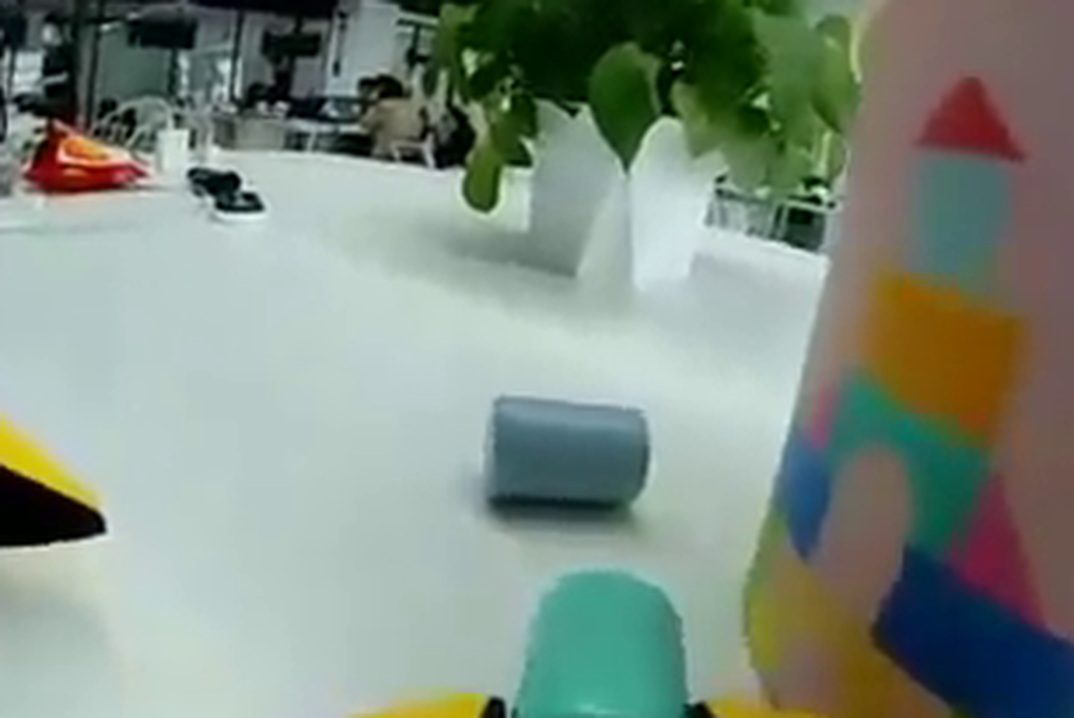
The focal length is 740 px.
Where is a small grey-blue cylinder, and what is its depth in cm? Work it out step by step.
Pixel: (561, 453)
Edge pixels: (488, 448), (648, 457)
Apparent size = sqrt((648 - 488)**2 + (457 - 448)**2) = 160 px
Physical size ~ 4.5 cm
Distance from the camera = focal length * physical size / apparent size = 740 * 4.5 / 160 = 20.8 cm
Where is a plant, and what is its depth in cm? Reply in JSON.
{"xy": [631, 8], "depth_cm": 44.1}
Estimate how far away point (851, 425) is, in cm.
12.7
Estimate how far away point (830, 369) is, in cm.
13.8
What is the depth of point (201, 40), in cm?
524.2
